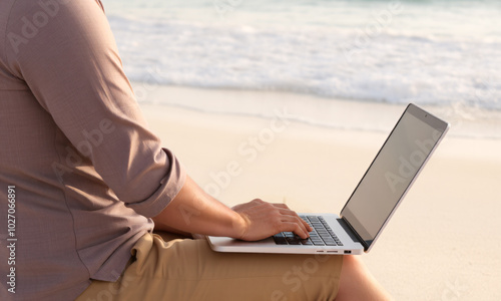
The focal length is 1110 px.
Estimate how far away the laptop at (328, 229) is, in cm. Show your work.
Edge pixels: (217, 252), (428, 112)
Actual size ≈ 39.7 cm
Apparent size = sqrt((428 - 217)^2 + (252 - 112)^2) = 253 px
Depth = focal length * actual size / apparent size = 1110 * 39.7 / 253 = 174.2 cm
